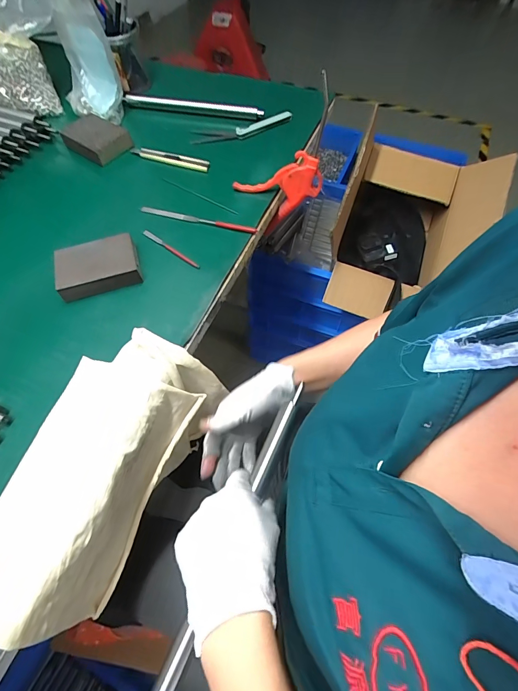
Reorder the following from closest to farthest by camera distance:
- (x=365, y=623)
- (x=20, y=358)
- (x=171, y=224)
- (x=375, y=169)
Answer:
1. (x=365, y=623)
2. (x=20, y=358)
3. (x=171, y=224)
4. (x=375, y=169)

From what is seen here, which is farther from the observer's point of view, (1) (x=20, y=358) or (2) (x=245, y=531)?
(1) (x=20, y=358)

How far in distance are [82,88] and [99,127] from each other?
0.125m

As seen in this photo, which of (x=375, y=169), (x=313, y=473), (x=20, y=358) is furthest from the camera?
(x=375, y=169)

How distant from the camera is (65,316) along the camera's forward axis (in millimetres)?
425

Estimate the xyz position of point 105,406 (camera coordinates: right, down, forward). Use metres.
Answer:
(-0.159, 0.064, 0.364)

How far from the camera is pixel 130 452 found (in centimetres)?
34.0

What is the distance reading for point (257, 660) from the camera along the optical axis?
0.223m

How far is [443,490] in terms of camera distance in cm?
18.8

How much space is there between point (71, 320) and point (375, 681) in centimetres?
42.6

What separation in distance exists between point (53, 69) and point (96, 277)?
516 mm

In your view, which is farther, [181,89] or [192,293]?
[181,89]

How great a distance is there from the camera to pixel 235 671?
221 millimetres

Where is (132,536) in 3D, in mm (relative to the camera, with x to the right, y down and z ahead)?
(-138, 209, 381)

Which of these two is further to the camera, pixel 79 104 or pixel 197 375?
pixel 79 104

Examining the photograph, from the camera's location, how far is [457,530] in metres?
0.156

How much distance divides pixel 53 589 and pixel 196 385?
0.729ft

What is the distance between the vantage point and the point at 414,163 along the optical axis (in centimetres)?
75.1

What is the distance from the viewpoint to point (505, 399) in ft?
0.607

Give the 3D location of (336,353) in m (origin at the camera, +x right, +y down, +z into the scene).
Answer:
(0.097, 0.009, 0.434)

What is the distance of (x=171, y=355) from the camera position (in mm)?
382

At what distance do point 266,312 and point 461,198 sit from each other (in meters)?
0.512

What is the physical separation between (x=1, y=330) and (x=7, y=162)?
1.085 feet
